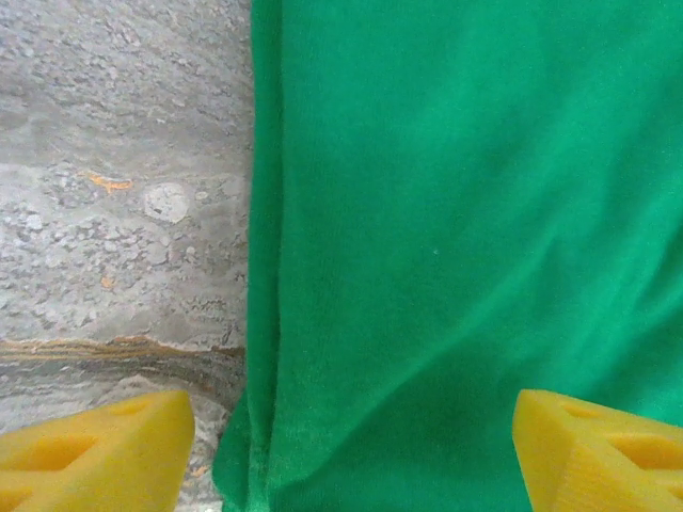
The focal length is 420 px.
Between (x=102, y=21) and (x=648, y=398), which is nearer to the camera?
(x=102, y=21)

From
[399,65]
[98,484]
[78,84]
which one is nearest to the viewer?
[98,484]

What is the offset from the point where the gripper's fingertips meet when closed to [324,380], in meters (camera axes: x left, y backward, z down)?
(0.007, -0.023, -0.001)

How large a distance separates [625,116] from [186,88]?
0.146 m

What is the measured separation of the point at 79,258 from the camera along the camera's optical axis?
0.099 metres

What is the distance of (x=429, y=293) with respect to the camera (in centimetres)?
12.8

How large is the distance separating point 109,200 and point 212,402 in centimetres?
5.7

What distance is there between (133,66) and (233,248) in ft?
0.166

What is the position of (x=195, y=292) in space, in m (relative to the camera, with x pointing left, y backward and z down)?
(0.039, -0.107, 0.009)

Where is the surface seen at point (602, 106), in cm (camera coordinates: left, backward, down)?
(-8.9, -14.4, -5.2)

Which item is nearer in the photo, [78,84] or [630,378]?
[78,84]

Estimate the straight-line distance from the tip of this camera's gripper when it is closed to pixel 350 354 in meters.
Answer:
0.028

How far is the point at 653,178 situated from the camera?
0.149 meters

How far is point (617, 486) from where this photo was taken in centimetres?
5.9

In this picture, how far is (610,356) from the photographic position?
151 mm

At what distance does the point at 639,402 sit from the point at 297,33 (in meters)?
0.169

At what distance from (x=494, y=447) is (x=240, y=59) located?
0.141 m

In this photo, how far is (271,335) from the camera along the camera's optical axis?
0.113 meters

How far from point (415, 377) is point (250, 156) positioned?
8.1cm

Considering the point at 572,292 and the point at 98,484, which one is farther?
the point at 572,292

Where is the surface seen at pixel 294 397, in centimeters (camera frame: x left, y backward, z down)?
(1.4, -11.4, 3.8)

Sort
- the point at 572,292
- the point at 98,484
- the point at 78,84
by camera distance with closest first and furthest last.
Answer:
the point at 98,484 < the point at 78,84 < the point at 572,292

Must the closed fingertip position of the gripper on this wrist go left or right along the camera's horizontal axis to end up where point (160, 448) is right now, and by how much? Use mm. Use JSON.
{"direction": "left", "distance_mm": 37}

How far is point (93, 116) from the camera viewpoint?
0.100 meters

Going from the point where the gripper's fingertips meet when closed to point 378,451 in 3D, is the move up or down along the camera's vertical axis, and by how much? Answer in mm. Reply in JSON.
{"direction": "down", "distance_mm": 24}

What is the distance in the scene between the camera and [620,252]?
14.8 centimetres

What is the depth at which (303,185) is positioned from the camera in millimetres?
114
